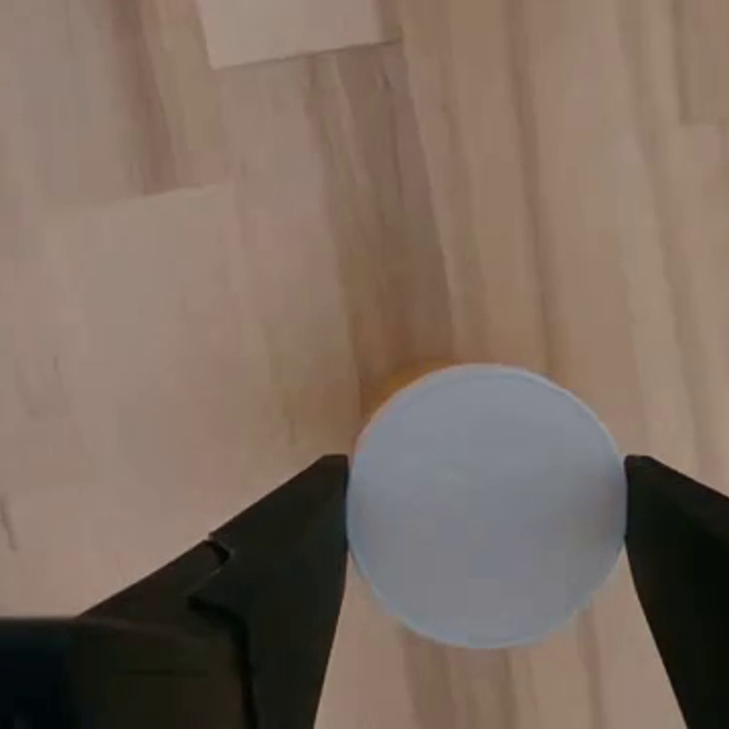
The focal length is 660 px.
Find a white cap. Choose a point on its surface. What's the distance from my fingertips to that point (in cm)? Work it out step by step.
Where the fingertips would meet: at (496, 479), depth ≈ 10.9 cm
White cap: at (487, 497), depth ≈ 10.9 cm
Ahead = object depth − fingertip depth = 10.9 − 10.9 = 0.0 cm
Right of the fingertips ≈ -0.2 cm
Down from the fingertips ≈ 0.3 cm
Straight-line distance = √(ahead² + right² + down²) = √(0.0² + (-0.2)² + 0.3²) = 0.4 cm
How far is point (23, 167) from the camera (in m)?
0.155
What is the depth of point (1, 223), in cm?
15.6
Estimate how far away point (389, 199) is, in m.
0.162
